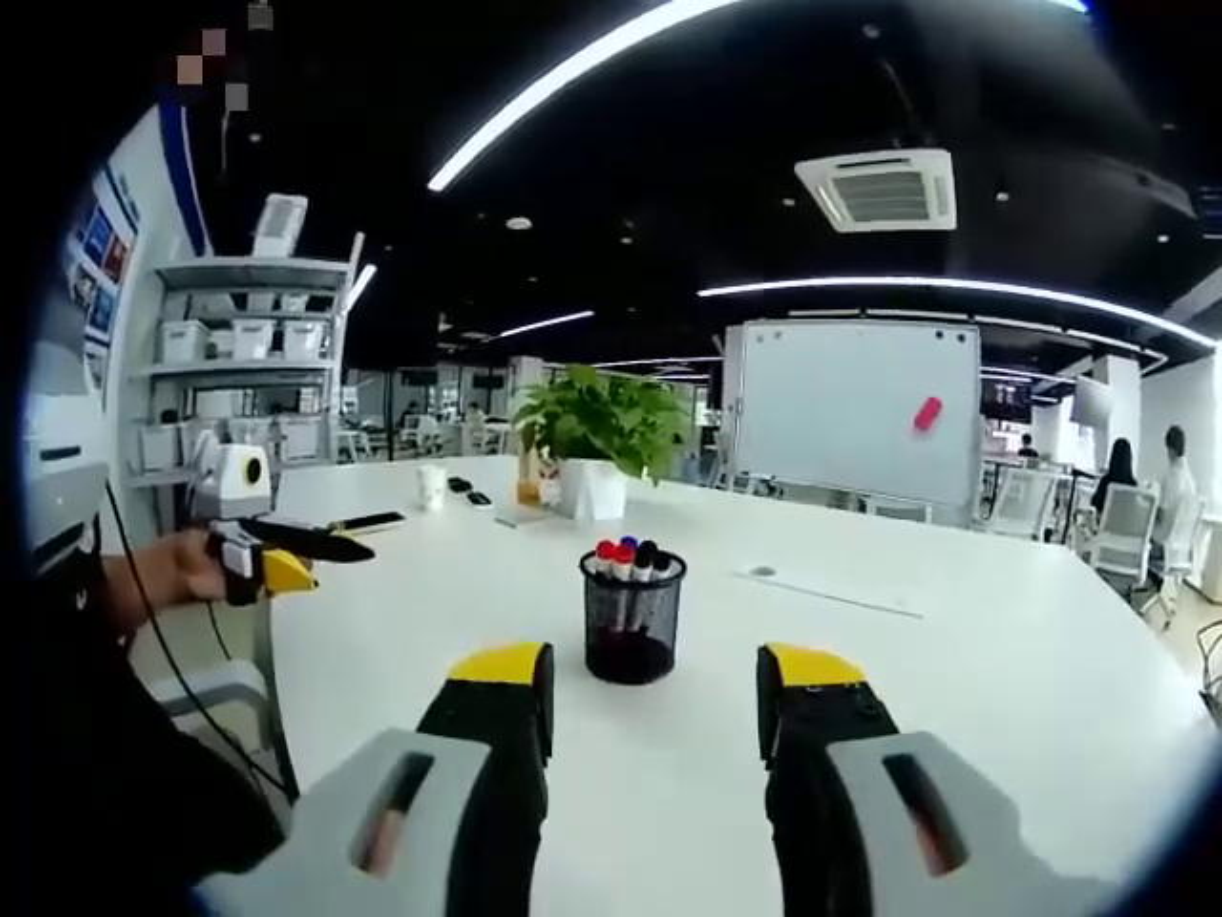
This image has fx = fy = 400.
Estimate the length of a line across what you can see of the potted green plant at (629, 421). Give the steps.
True size ~ 27.2 cm
Endpoints: (559, 461), (672, 398)
Size in pixels = sqrt((672 - 559)**2 + (461 - 398)**2) = 129 px
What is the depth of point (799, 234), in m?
2.728
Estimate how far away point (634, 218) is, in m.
2.847
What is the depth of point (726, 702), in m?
0.281
